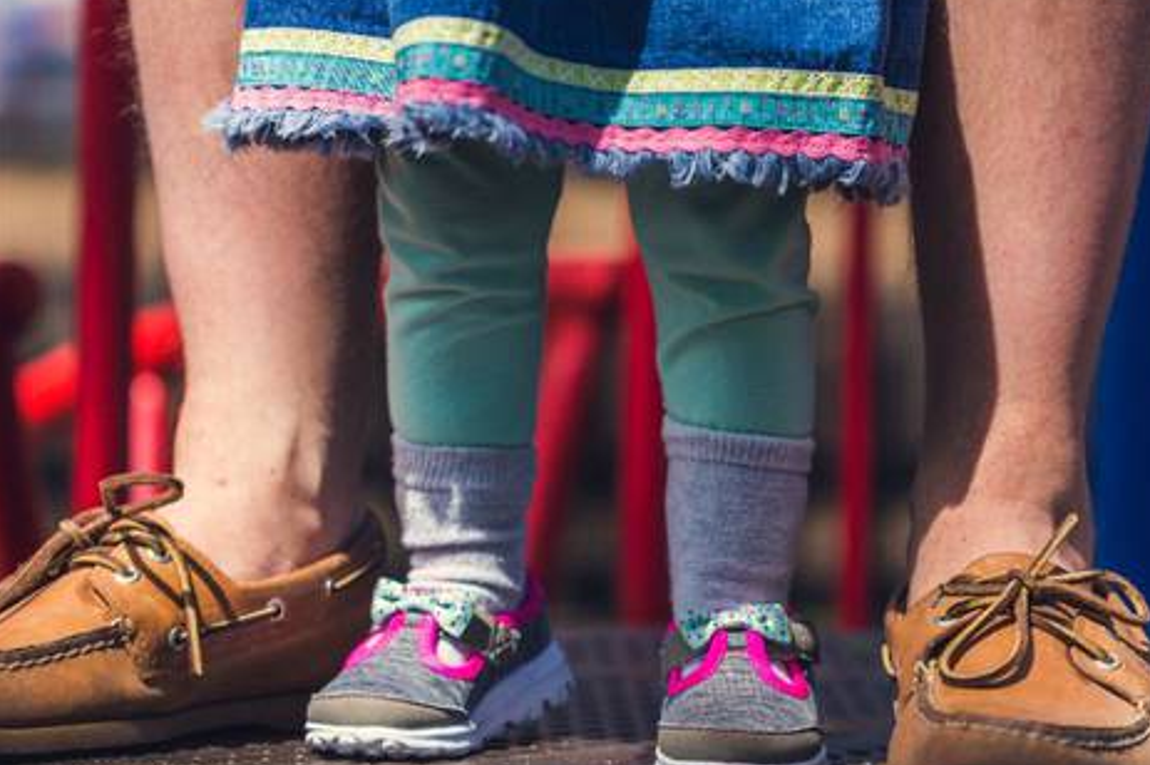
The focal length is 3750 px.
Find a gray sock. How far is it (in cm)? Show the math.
Pixel: (733, 515)
Edge pixels: (721, 609), (741, 435)
Span in the image = sqrt((741 - 721)^2 + (609 - 435)^2) = 175 px
Actual span: about 6.5 cm
Depth = focal length * actual span / span in the image = 3750 * 6.5 / 175 = 139.3 cm
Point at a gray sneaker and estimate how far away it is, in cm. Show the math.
Pixel: (438, 676)
Edge pixels: (306, 719), (552, 639)
Span in the image = sqrt((552 - 306)^2 + (719 - 639)^2) = 259 px
Actual span: about 9.7 cm
Depth = focal length * actual span / span in the image = 3750 * 9.7 / 259 = 140.4 cm
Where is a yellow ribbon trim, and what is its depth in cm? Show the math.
Pixel: (570, 68)
Edge pixels: (247, 33), (912, 98)
Span in the image = sqrt((912 - 247)^2 + (98 - 33)^2) = 668 px
Actual span: about 24.0 cm
Depth = focal length * actual span / span in the image = 3750 * 24.0 / 668 = 134.7 cm
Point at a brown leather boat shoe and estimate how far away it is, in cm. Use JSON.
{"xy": [1029, 704], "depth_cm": 130.9}
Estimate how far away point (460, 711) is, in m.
1.399
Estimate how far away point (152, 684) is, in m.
1.414
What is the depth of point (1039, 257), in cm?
141.3
